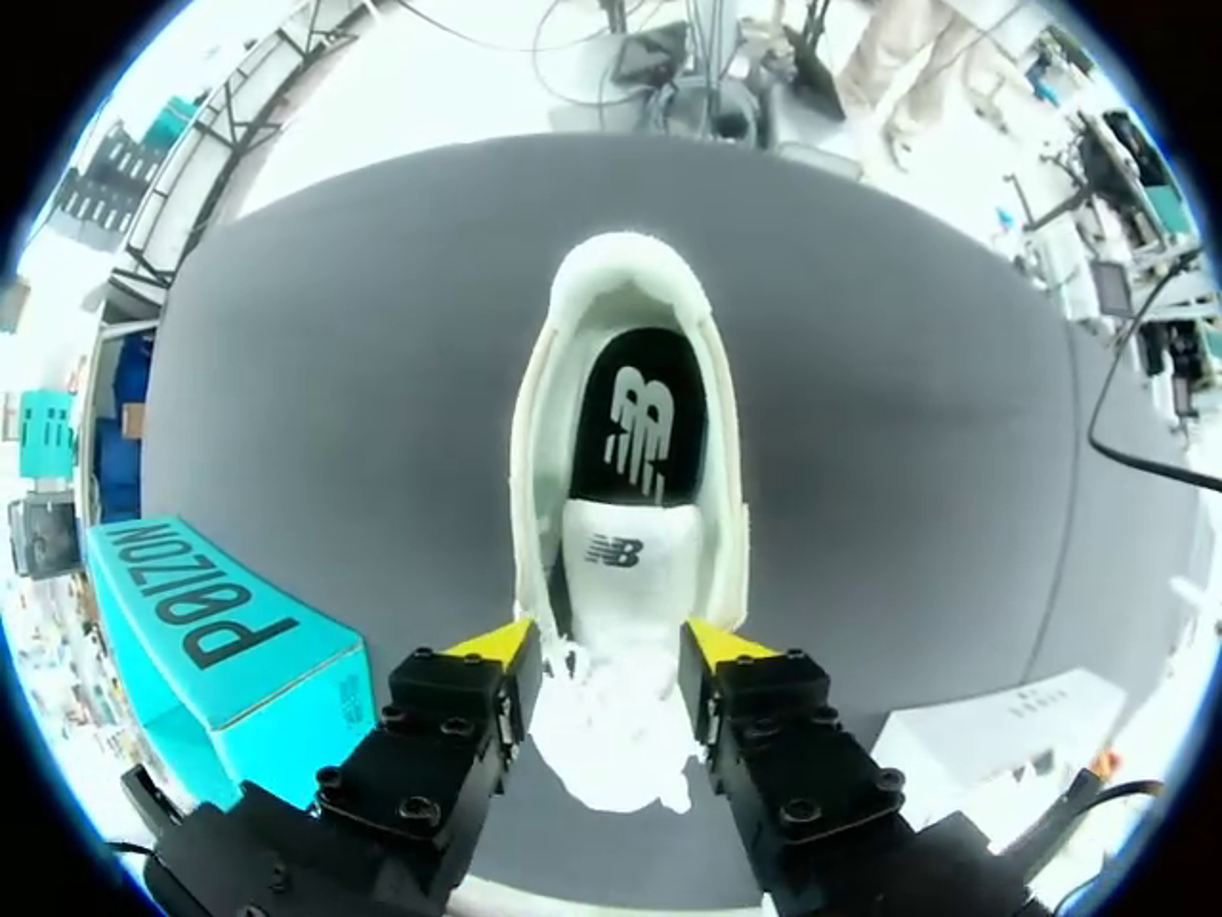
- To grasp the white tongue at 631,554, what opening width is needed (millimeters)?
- 48 mm
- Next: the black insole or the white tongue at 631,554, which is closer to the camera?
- the white tongue
